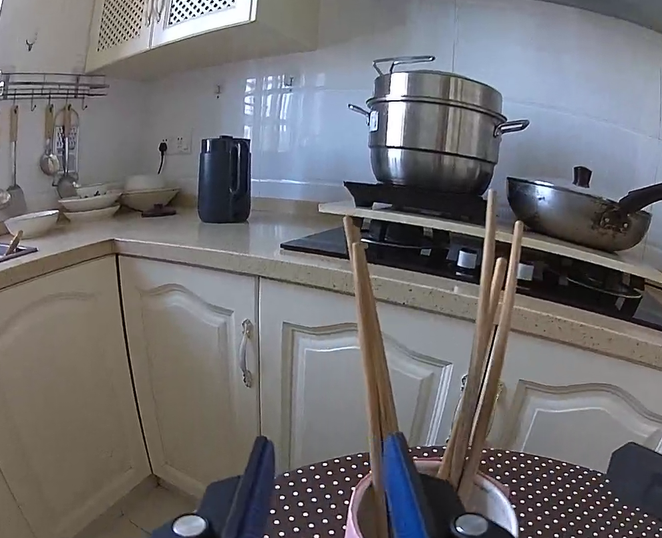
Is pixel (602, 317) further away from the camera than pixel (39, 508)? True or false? False
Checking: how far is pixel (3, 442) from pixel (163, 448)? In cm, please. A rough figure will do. 49
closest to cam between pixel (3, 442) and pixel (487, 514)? pixel (487, 514)
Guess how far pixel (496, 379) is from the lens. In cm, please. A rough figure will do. 19
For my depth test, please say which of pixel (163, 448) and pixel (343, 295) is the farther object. pixel (163, 448)
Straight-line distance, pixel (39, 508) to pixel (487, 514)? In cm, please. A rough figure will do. 101
